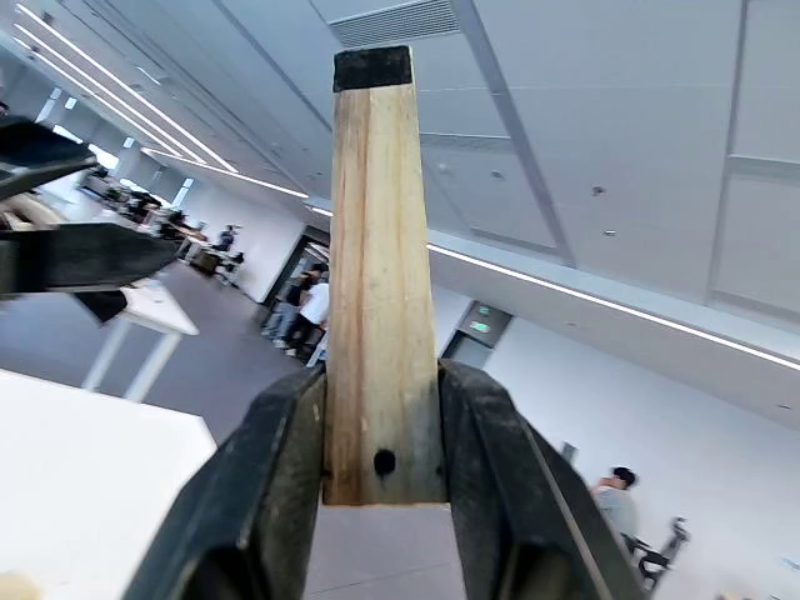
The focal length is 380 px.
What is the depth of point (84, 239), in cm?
16.1
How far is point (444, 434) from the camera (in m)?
0.087
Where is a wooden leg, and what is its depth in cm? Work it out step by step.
Pixel: (374, 238)
Endpoints: (330, 276), (430, 276)
Apparent span = 430 - 330 = 100 px
True span ≈ 2.7 cm
Distance from the camera = focal length * true span / apparent span = 380 * 2.7 / 100 = 10.3 cm
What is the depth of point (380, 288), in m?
0.099
